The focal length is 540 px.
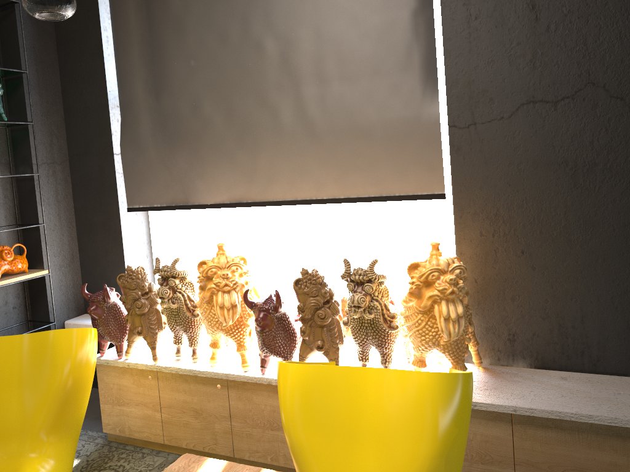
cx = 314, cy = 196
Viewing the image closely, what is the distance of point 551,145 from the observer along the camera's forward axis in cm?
239

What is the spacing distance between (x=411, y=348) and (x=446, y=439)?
1194mm

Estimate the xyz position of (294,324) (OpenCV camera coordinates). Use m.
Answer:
(-0.11, 0.65, 2.77)

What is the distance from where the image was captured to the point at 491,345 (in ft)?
8.46

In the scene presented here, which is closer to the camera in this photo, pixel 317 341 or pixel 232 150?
pixel 317 341

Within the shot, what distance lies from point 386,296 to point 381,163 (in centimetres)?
82

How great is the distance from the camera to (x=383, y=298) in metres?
2.39

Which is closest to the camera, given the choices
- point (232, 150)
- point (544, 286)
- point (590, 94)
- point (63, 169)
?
point (590, 94)

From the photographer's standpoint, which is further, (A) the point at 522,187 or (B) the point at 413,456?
(A) the point at 522,187

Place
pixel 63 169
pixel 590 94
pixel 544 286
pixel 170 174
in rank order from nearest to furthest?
pixel 590 94
pixel 544 286
pixel 170 174
pixel 63 169

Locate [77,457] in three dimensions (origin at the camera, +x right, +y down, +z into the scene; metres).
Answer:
(-1.32, 1.45, 3.03)

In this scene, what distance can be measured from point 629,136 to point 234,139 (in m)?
2.09

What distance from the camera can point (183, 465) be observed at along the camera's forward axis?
231 centimetres

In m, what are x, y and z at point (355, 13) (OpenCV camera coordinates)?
(0.22, -0.99, 2.94)

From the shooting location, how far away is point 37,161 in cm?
360

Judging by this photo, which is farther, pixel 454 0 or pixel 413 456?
pixel 454 0

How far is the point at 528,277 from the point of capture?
2.48 meters

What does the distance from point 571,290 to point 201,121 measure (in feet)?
7.45

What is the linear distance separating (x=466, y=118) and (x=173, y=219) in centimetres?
318

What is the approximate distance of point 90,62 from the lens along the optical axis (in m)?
3.76

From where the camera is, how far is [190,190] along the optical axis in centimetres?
350

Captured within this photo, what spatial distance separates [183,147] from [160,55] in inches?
23.9

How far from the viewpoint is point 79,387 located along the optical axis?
244 cm
